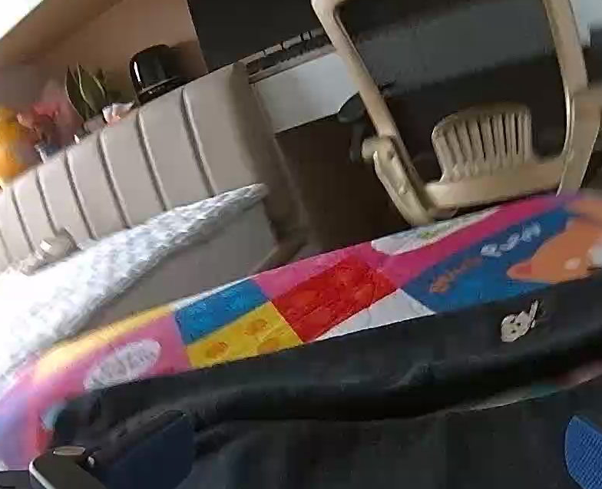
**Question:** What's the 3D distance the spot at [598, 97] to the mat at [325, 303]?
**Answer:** Around 0.720 meters

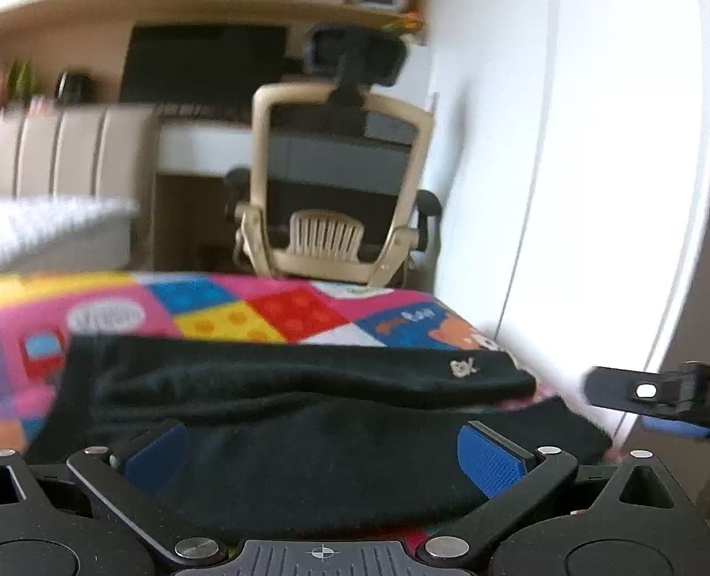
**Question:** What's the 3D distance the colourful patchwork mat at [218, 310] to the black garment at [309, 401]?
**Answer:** Around 0.202 meters

